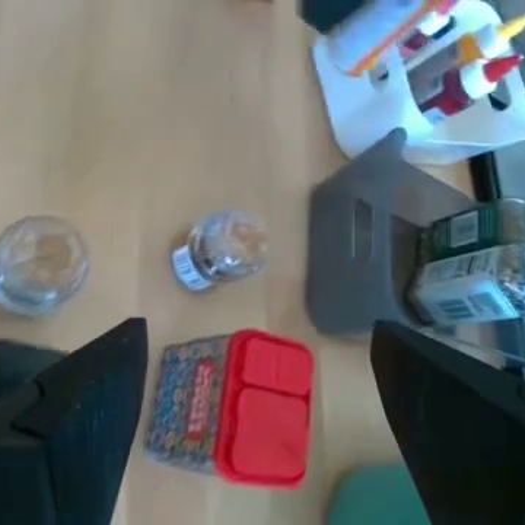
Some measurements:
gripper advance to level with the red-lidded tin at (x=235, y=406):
0.072 m
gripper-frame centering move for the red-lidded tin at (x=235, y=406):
left: 0.004 m; down: 0.074 m
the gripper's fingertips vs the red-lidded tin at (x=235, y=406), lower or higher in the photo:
higher
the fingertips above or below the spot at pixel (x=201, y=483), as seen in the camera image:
above
